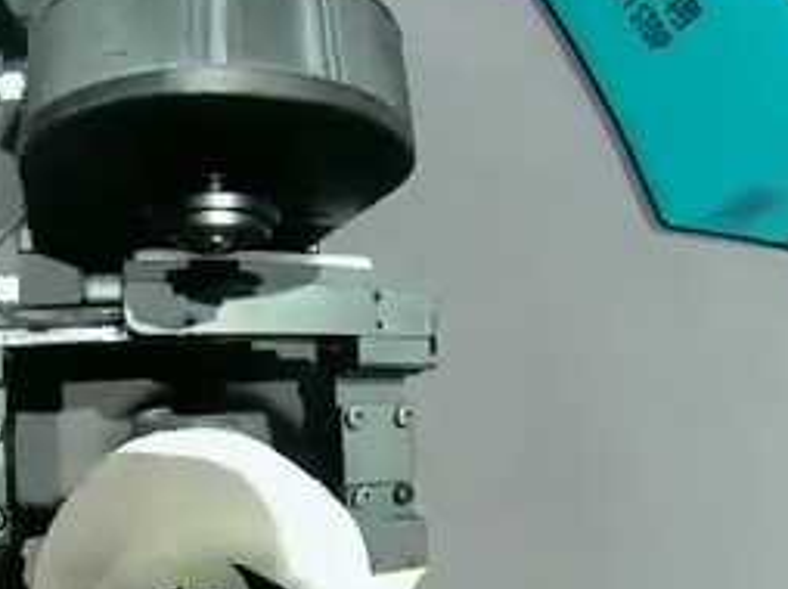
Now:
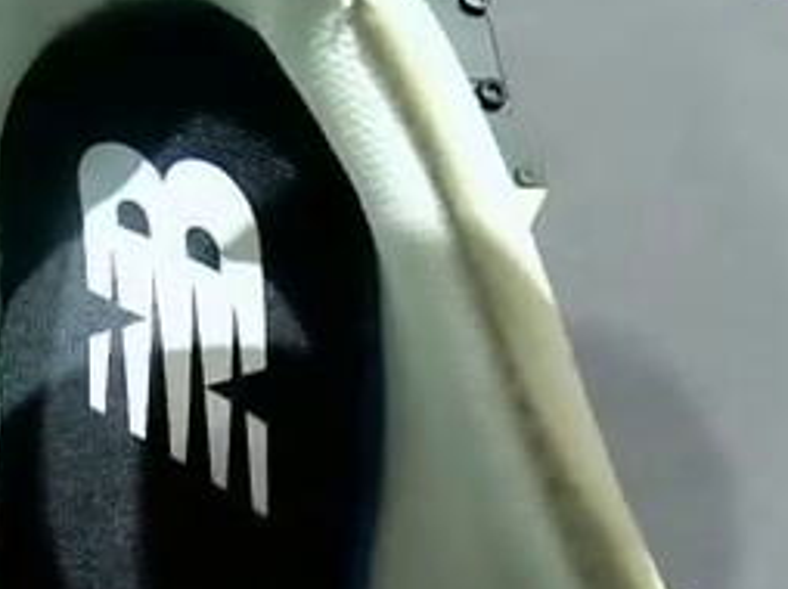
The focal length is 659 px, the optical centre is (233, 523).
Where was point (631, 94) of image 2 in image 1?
[506, 387]
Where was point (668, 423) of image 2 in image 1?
out of view
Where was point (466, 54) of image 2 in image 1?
[388, 462]
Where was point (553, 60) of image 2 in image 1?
[450, 363]
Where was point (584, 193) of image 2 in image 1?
[454, 487]
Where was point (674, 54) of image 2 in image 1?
[551, 335]
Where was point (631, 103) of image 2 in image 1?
[504, 396]
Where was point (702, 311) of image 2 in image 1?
[530, 567]
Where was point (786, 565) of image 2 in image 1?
out of view
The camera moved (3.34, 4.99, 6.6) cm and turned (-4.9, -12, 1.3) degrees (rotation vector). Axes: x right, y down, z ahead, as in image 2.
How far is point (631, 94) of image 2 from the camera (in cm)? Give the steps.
Match in image 1: (506, 387)
Lens distortion: too large to triangulate
Depth: about 13.3 cm
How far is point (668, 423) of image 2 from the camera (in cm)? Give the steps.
Match in image 1: out of view, so can't triangulate
Depth: about 13.3 cm
